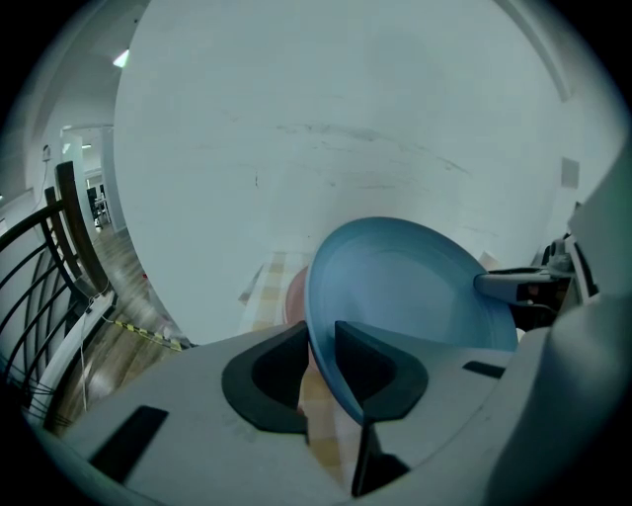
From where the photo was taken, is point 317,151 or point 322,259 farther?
point 317,151

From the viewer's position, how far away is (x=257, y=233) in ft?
1.12

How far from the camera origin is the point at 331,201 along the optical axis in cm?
31.3

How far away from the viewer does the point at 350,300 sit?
13.6cm

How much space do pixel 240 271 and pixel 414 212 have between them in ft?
1.60

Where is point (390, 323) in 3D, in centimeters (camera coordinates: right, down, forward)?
(7.3, 7.4, 13.2)

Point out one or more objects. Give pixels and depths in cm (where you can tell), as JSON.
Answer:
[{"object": "pink plate", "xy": [294, 296], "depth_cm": 21.7}, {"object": "black railing", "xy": [60, 248]}]

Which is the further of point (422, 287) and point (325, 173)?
point (325, 173)

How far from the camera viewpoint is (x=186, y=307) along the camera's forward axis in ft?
1.55

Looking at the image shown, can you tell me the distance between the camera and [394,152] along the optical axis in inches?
10.34

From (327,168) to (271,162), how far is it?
11.4cm

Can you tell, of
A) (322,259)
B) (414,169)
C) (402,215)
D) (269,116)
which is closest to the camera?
(322,259)

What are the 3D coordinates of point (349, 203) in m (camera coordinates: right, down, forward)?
(0.070, -0.104, 0.316)

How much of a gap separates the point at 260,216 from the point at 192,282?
1.163 feet

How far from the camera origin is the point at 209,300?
45.0cm

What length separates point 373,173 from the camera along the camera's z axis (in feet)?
0.94

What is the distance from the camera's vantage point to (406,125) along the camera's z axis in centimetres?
23.1

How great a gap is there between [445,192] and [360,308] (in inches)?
15.45
